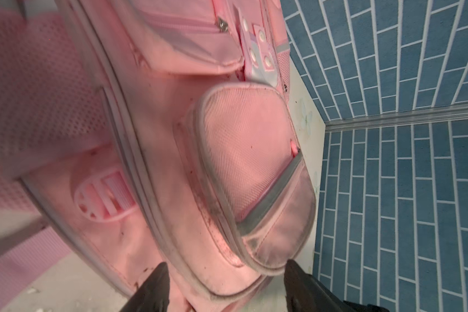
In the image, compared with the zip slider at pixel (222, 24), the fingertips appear lower.
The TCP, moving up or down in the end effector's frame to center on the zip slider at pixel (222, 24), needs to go 12 centimeters up.
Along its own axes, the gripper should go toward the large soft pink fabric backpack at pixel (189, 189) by 2 centimeters left and 1 centimeter up.
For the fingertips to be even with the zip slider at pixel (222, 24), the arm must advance 15 centimeters.
